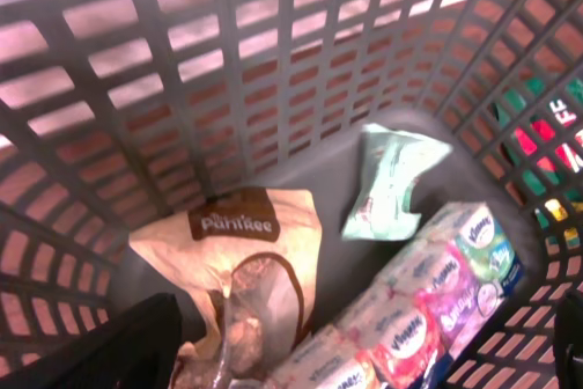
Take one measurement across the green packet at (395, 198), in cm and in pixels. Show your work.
Actual span ≈ 10.7 cm
Edge pixels: (387, 240), (408, 132)
Span in pixels = sqrt((408 - 387)^2 + (240 - 132)^2) = 110 px
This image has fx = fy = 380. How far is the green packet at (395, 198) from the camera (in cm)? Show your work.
Depth = focal length * actual span / span in pixels = 380 * 10.7 / 110 = 37.0 cm
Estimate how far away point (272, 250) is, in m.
0.30
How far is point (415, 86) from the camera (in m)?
0.38
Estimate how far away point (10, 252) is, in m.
0.19
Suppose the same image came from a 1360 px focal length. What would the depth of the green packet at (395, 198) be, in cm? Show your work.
Depth = focal length * actual span / span in pixels = 1360 * 10.7 / 110 = 132.3 cm
